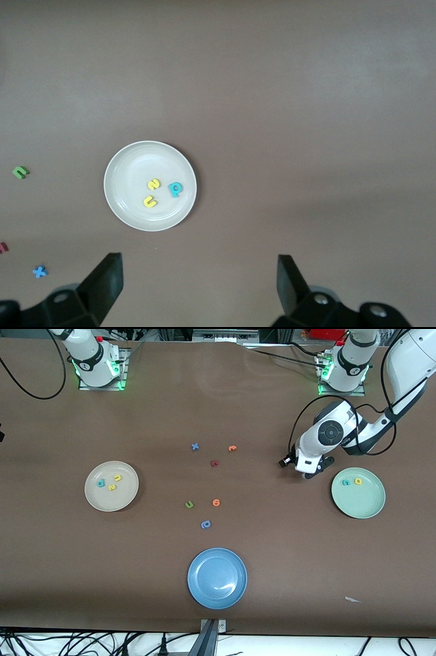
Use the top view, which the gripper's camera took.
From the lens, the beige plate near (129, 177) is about 23in away.
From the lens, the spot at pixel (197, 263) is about 24in away.
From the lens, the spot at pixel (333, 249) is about 24in away.
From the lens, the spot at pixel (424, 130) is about 22in away.
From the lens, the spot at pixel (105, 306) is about 5in away.
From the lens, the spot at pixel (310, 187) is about 23in away.
